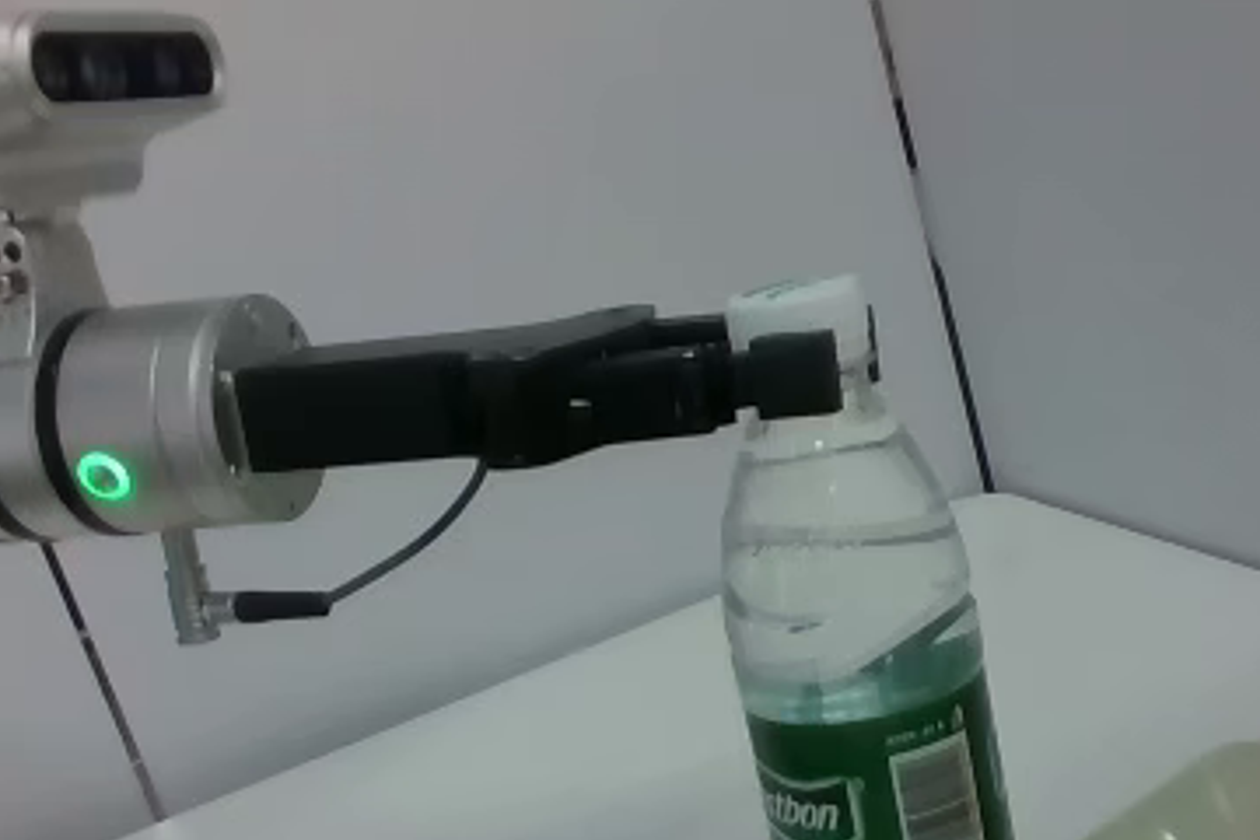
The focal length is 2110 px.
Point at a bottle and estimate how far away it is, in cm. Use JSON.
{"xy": [859, 652], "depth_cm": 49.5}
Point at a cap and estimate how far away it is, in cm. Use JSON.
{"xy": [796, 306], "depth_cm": 48.2}
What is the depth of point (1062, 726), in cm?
73.8
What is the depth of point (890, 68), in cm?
93.1
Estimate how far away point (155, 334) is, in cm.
51.1
